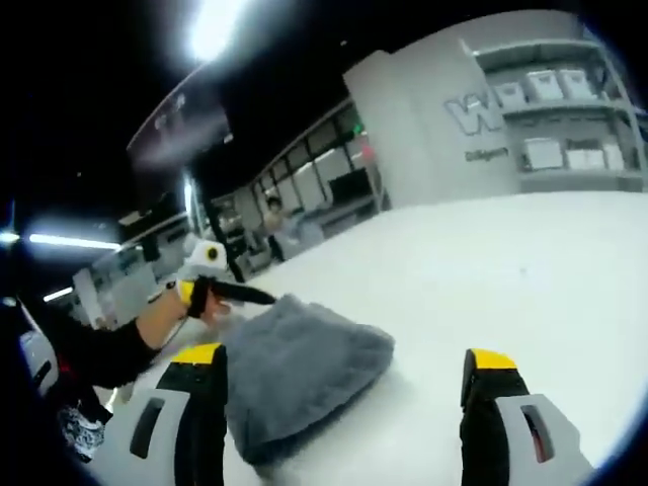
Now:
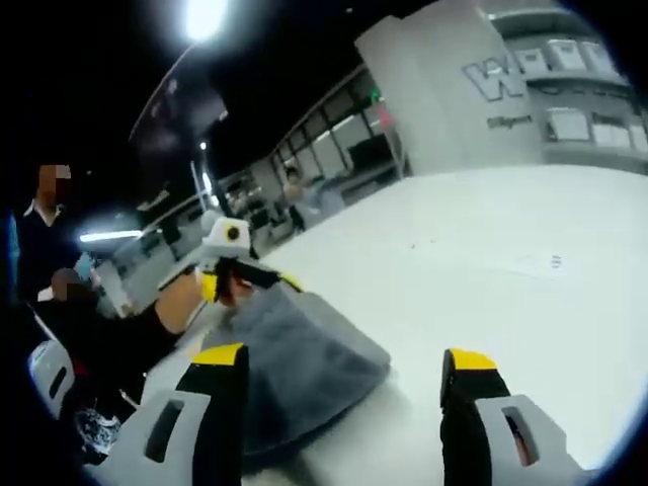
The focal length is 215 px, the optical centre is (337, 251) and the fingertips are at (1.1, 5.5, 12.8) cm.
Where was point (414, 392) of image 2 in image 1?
[417, 378]
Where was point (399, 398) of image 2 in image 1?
[403, 384]
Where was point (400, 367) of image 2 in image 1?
[401, 359]
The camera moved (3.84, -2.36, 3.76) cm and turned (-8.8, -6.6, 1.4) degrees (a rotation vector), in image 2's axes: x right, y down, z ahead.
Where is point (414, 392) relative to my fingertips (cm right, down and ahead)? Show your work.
In image 1: (417, 378)
Lens distortion: too large to triangulate
Estimated depth ≈ 13.7 cm
Right of the camera ≈ 6.2 cm
Down from the camera ≈ 11.3 cm
From the fingertips = (right, down, depth) - fingertips = (6.2, 11.3, 13.7) - (1.1, 5.5, 12.8) = (5.1, 5.8, 0.9) cm
Between the fingers? no
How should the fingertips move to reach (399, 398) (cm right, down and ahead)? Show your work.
In image 1: (403, 384)
Lens distortion: too large to triangulate
Estimated depth ≈ 13.8 cm
Right of the camera ≈ 5.0 cm
Down from the camera ≈ 11.8 cm
From the fingertips = (right, down, depth) - fingertips = (5.0, 11.8, 13.8) - (1.1, 5.5, 12.8) = (3.9, 6.3, 1.0) cm
Between the fingers? no
